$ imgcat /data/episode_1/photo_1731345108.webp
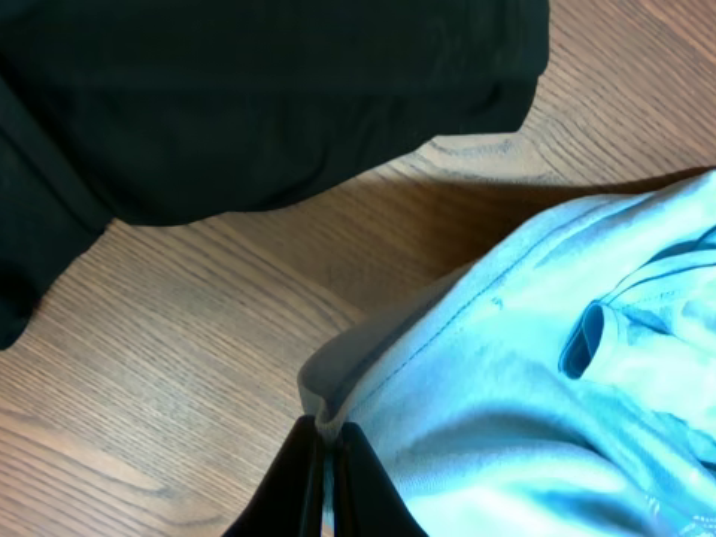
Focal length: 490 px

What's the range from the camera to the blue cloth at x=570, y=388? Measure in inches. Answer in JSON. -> {"result_in": 10.0}
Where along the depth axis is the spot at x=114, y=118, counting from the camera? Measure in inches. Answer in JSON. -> {"result_in": 8.4}
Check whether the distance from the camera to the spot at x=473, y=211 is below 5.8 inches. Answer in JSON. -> {"result": false}
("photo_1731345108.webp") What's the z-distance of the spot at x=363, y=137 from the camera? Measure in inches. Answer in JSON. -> {"result_in": 9.3}
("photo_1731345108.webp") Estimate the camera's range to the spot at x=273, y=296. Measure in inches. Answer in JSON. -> {"result_in": 10.7}
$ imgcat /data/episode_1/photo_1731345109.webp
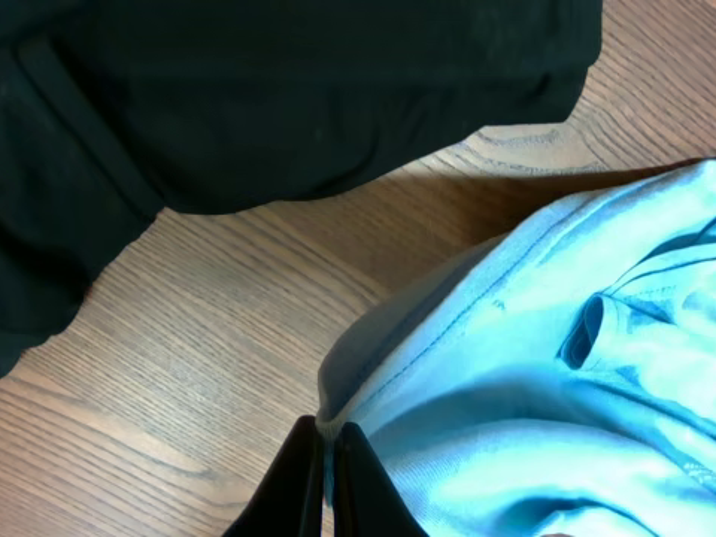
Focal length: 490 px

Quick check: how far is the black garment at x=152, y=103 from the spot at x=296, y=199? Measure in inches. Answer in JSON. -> {"result_in": 3.3}
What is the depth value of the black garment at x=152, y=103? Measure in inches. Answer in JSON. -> {"result_in": 8.5}
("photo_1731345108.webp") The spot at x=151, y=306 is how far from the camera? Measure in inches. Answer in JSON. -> {"result_in": 10.5}
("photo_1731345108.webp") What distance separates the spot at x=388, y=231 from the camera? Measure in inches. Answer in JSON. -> {"result_in": 10.6}
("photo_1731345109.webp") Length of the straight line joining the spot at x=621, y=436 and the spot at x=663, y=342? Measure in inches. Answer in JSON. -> {"result_in": 2.0}
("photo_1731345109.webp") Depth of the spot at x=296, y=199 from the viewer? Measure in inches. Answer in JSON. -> {"result_in": 10.1}
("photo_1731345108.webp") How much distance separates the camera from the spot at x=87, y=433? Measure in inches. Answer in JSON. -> {"result_in": 11.1}
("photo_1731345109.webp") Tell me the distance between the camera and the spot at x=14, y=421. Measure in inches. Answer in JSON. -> {"result_in": 11.3}
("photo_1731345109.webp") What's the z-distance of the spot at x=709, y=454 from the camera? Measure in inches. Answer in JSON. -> {"result_in": 10.2}
